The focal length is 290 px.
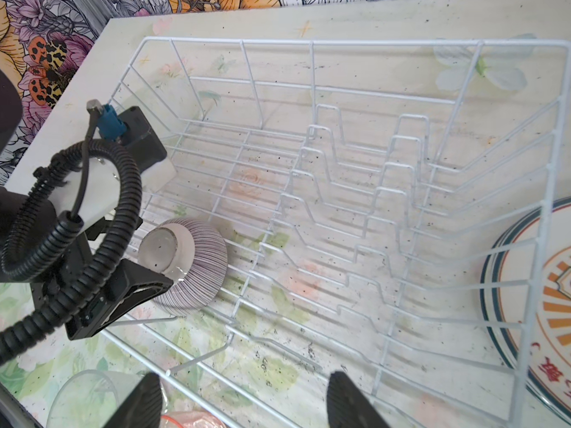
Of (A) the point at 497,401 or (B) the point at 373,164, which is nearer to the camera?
(A) the point at 497,401

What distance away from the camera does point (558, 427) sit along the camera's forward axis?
24.9 cm

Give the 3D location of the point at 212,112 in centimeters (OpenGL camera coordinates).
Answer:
(-12.4, 15.7, -46.3)

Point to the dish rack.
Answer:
(351,44)

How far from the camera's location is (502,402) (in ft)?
0.855

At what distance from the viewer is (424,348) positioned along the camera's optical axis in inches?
11.16

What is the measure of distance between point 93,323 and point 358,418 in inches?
7.52

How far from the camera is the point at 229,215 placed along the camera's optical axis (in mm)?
378

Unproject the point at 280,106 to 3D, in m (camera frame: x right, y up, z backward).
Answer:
(-0.011, 0.149, -0.435)

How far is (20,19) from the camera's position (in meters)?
0.545

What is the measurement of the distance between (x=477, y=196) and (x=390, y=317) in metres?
0.150

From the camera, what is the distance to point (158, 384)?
81 mm

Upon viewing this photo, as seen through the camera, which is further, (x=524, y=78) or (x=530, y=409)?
(x=524, y=78)

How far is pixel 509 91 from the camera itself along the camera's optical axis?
0.370 meters

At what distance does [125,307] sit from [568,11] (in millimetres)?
571

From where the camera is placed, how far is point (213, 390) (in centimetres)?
29.8

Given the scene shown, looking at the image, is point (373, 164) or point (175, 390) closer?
point (175, 390)

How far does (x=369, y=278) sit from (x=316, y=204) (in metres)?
0.101
